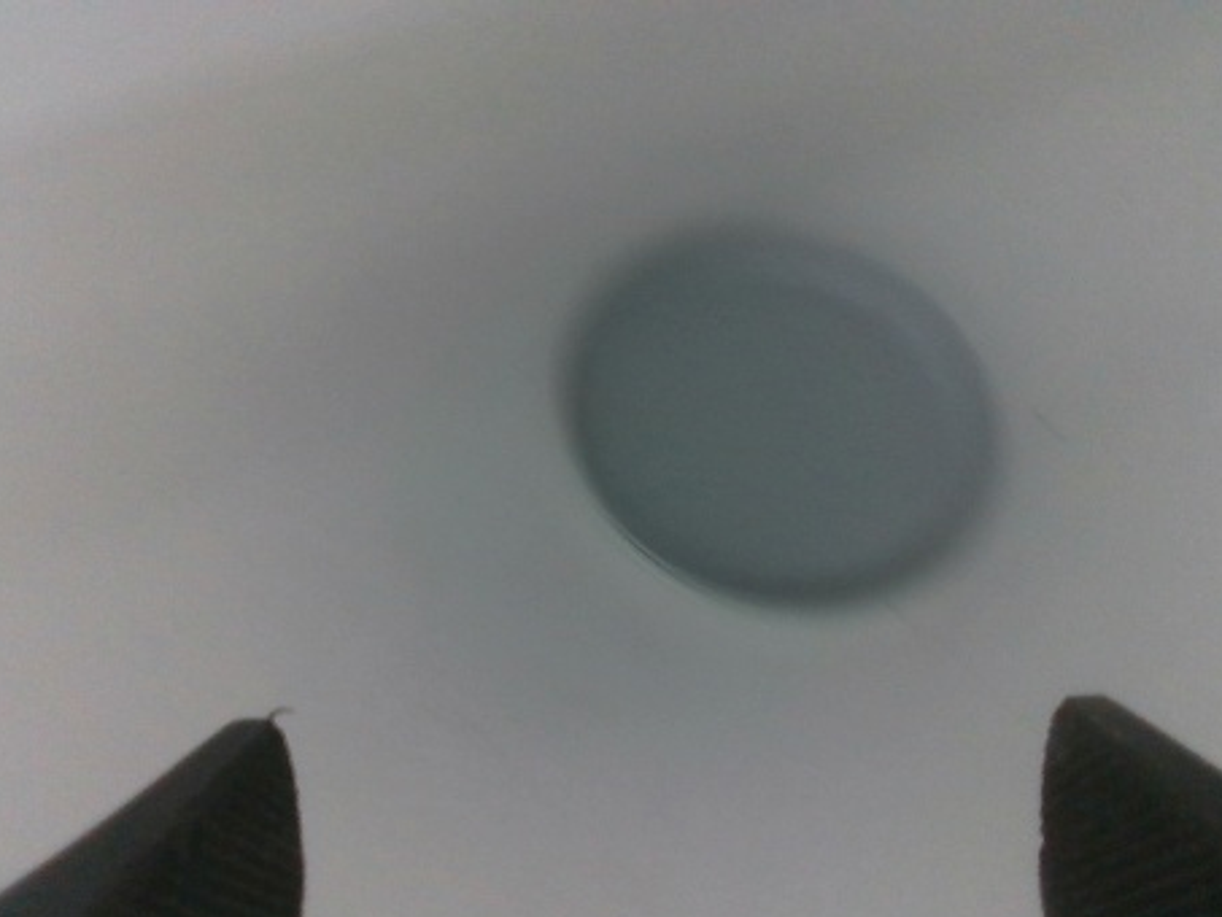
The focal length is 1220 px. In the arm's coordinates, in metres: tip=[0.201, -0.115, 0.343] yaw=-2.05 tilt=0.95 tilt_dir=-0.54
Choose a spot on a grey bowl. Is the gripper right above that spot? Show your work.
Grey bowl: at (780, 408)
Going straight down, the gripper lands: below the image
Error right in the image ≈ 0.086 m
Error up in the image ≈ 0.270 m
Image right, in the arm's axes = (cos(yaw), sin(yaw)) = (cos(-2.05), sin(-2.05)) = (-0.461, -0.887)
Image up, in the arm's axes = (-sin(yaw), cos(yaw)) = (0.887, -0.461)
Move = error right · image right + error up · image up = 0.086 · (-0.461, -0.887) + 0.270 · (0.887, -0.461) = (0.200, -0.201) m
New position = tip + move = (0.201, -0.115) + (0.200, -0.201) = (0.401, -0.316) m
Distance to move = √(0.200² + (-0.201)²) = 0.284 m
Lined up (within 0.02 m)? 0.284 ≥ 0.02, so no
